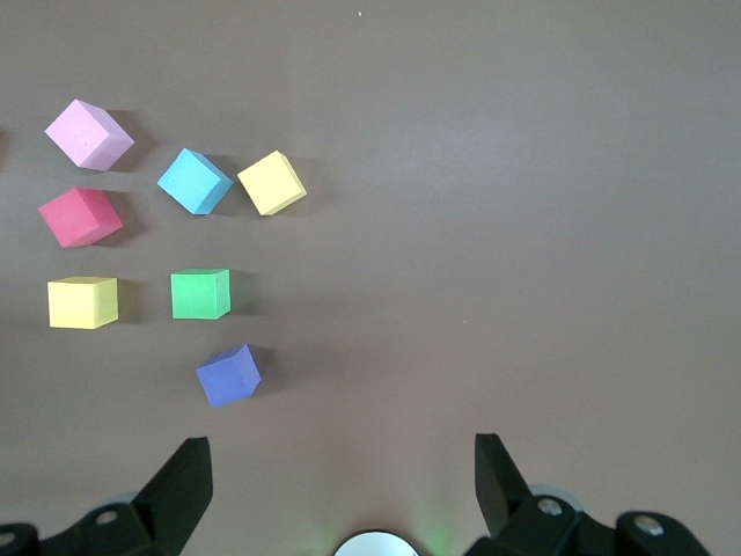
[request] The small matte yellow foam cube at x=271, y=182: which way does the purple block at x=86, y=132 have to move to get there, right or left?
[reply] right
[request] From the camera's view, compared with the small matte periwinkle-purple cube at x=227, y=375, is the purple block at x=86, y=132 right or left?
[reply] left
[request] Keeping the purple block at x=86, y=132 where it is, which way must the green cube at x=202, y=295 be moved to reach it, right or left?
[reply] left
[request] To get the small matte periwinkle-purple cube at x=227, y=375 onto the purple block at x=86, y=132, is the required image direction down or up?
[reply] up
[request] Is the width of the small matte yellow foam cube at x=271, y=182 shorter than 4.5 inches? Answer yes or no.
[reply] yes
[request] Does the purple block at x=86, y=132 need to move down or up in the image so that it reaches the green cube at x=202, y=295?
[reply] down
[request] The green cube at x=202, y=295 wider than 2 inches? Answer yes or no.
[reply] yes
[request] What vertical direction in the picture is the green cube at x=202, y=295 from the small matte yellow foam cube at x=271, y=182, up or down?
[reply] down
